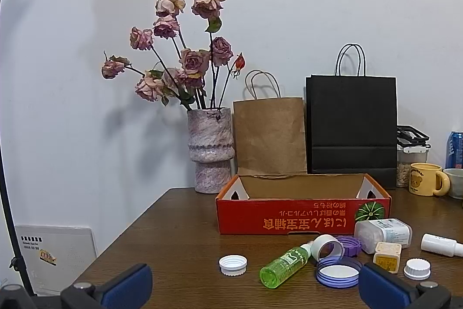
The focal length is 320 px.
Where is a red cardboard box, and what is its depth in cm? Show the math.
Pixel: (297, 202)
Opposite edges: (216, 205), (390, 203)
Size in the image = √((390 − 216)² + (205 − 203)²) = 174 px
Physical size ≈ 32.6 cm
Depth = focal length × physical size / size in the image = 320 × 32.6 / 174 = 60.0 cm
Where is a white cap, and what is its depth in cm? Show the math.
Pixel: (232, 265)
Opposite edges: (219, 265), (246, 265)
Size in the image = 246 − 219 = 27 px
Physical size ≈ 3.9 cm
Depth = focal length × physical size / size in the image = 320 × 3.9 / 27 = 46.2 cm
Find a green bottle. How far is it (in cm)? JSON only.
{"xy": [285, 265], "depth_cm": 43.0}
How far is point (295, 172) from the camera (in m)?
0.93
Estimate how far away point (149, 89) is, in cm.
75.1
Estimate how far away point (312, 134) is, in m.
0.88
